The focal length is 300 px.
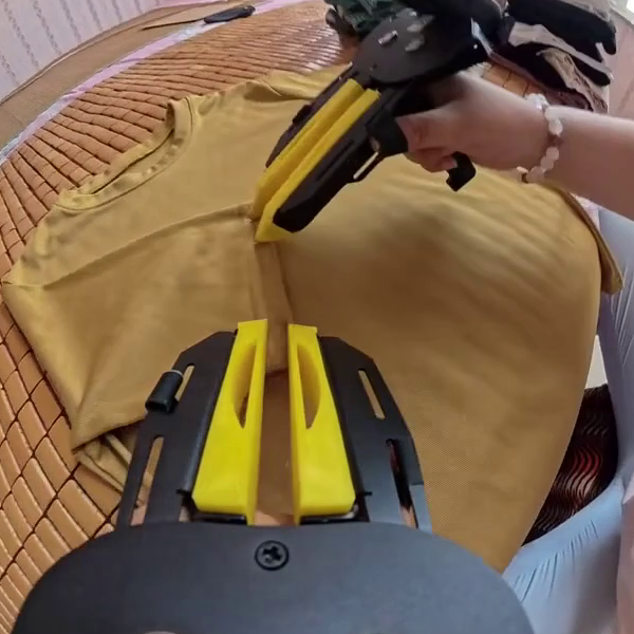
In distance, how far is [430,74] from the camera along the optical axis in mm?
129

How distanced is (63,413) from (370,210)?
324 mm

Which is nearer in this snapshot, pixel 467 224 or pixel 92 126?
pixel 467 224

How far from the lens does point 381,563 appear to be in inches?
1.74

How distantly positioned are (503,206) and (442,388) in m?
0.214

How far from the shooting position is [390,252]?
0.246 metres

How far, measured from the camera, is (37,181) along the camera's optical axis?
0.315 meters

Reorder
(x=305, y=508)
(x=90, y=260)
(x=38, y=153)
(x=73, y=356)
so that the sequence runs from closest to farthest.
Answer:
(x=305, y=508) → (x=73, y=356) → (x=90, y=260) → (x=38, y=153)

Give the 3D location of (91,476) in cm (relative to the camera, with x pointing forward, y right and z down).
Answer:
(16.1, -16.6, 12.1)

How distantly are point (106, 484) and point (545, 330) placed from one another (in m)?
0.376

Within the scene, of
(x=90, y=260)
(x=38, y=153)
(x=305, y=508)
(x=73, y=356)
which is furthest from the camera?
(x=38, y=153)

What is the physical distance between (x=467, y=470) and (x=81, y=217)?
1.468ft

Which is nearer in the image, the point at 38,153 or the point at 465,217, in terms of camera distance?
the point at 465,217

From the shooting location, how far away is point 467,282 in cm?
23.7

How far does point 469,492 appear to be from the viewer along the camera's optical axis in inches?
6.75

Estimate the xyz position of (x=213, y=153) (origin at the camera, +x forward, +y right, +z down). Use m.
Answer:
(0.309, -0.118, -0.196)

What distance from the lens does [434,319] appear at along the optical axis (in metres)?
0.222

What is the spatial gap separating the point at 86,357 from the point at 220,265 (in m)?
0.141

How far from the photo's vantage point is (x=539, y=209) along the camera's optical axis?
27.5cm

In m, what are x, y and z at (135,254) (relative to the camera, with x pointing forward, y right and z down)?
(0.243, -0.169, -0.061)

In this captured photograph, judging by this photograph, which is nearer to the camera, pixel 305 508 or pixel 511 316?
pixel 305 508

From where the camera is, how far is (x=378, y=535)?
0.049 meters

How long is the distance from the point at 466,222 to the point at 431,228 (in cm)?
4.1
